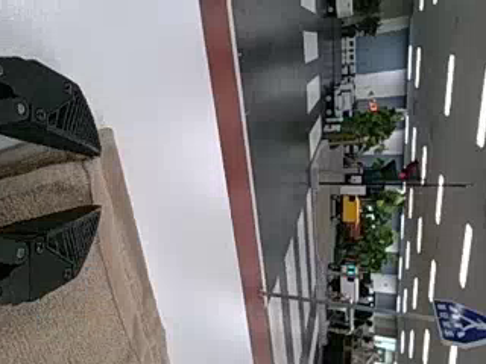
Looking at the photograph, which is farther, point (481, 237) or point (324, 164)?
point (324, 164)

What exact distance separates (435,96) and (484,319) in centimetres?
760.6

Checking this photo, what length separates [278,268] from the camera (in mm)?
4233

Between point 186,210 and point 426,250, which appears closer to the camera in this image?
point 186,210

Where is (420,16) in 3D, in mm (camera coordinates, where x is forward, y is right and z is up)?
(11249, 5764, 5464)

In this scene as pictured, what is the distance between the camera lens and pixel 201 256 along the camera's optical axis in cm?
36.9

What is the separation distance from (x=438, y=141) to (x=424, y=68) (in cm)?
316.6

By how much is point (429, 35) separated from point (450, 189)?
509.0cm

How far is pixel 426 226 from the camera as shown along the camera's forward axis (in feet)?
31.337

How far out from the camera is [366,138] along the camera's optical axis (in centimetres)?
847.1

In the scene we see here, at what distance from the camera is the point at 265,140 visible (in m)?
3.660

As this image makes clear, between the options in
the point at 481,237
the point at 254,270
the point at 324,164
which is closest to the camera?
the point at 254,270

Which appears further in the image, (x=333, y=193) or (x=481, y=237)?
(x=333, y=193)

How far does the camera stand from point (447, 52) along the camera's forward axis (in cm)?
775.0

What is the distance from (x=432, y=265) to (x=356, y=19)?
30.888ft

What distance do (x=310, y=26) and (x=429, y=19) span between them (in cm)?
529.1

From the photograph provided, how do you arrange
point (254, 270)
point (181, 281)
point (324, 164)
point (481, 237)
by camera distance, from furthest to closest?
point (324, 164)
point (481, 237)
point (254, 270)
point (181, 281)

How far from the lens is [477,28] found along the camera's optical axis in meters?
5.800

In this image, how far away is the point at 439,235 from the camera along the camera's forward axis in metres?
8.084

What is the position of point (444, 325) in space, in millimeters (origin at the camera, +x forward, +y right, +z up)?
(2764, 1594, -1147)

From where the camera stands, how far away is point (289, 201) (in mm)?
4792

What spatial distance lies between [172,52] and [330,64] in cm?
1045.6

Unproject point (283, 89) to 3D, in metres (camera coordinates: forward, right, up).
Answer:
(4.469, 0.526, 1.233)
